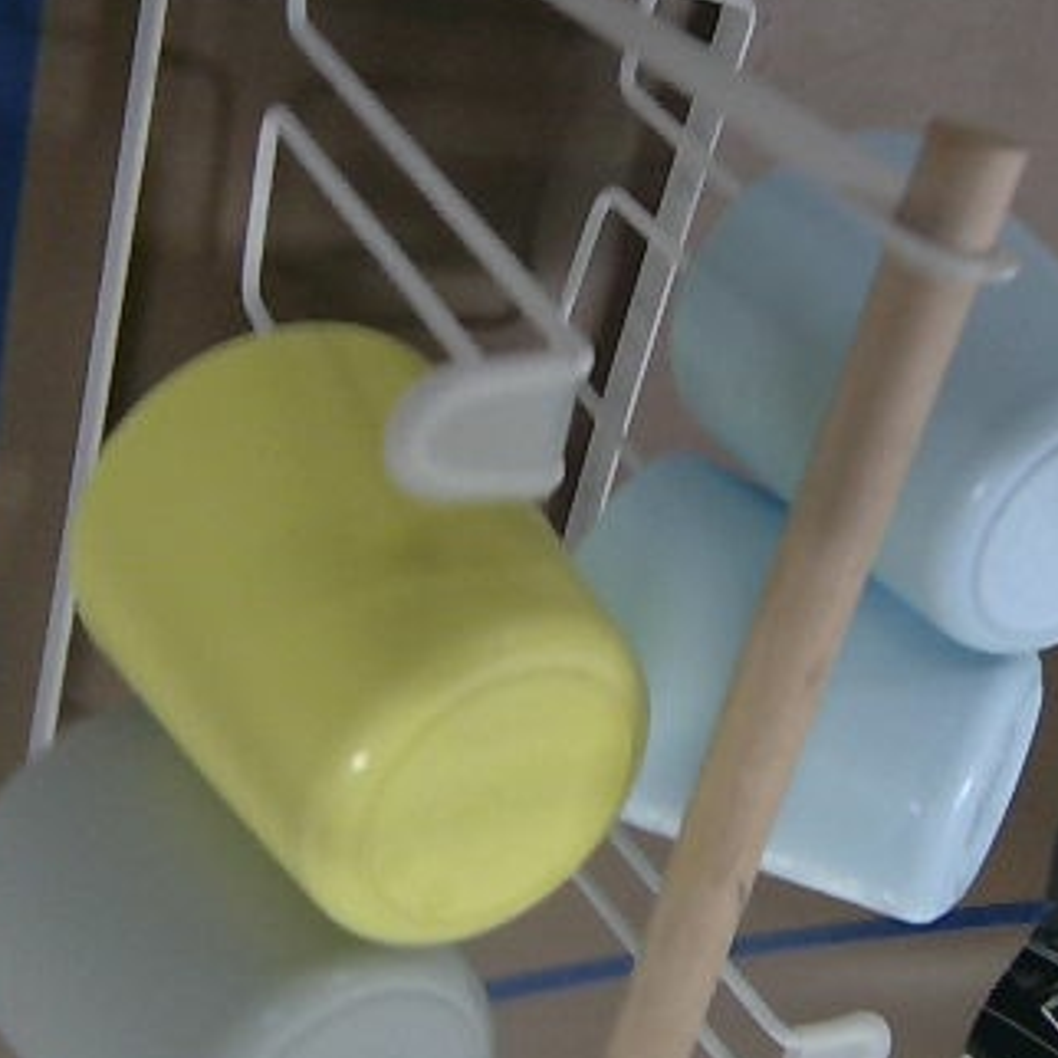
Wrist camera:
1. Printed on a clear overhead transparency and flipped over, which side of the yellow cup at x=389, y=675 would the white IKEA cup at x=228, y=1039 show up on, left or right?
right
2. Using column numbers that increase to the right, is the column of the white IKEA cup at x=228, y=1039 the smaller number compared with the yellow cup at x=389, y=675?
yes
